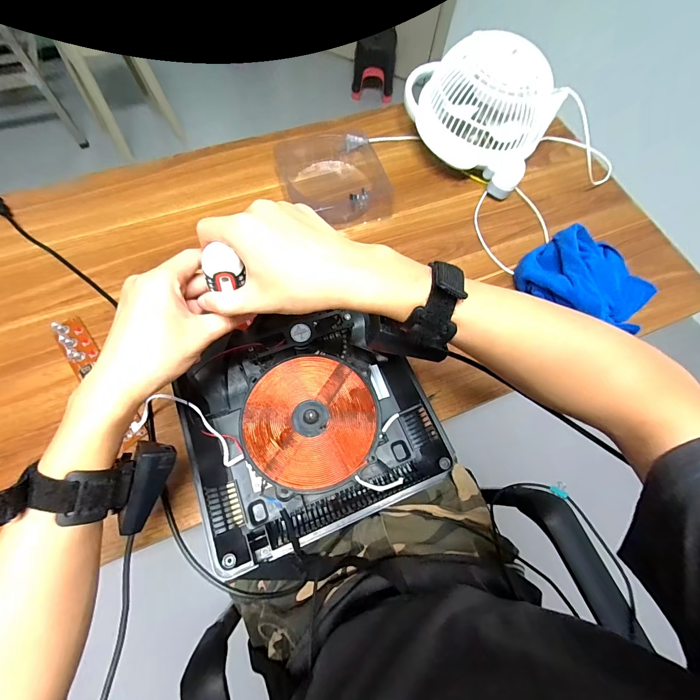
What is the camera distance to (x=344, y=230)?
0.59 metres

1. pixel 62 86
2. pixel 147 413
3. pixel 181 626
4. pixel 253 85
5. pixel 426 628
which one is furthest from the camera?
pixel 253 85

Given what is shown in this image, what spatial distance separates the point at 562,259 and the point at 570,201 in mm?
210

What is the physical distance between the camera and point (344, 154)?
653 millimetres

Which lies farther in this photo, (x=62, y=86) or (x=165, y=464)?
(x=62, y=86)

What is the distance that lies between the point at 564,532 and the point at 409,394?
12.25 inches

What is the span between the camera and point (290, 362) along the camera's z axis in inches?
17.13

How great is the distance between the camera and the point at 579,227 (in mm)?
558

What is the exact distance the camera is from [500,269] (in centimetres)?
57.8

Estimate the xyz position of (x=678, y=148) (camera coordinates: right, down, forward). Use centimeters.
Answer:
(40.9, -25.0, 44.1)

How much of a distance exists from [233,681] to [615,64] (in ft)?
3.27

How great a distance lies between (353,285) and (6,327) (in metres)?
0.54

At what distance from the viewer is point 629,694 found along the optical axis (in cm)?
21.0

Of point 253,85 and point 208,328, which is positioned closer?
point 208,328

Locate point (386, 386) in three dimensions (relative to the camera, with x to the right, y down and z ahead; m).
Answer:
(0.046, 0.046, 0.451)

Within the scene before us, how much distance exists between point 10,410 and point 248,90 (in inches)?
89.03

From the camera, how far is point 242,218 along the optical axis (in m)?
0.26

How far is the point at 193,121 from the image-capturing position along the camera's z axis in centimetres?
212.4

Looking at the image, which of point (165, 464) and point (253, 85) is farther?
point (253, 85)

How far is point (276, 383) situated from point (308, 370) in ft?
0.14

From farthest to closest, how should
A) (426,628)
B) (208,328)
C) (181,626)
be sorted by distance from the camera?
(181,626) → (426,628) → (208,328)

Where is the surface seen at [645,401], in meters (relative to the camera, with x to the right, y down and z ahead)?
(0.198, 0.035, 0.237)

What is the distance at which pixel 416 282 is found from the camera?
25.5cm
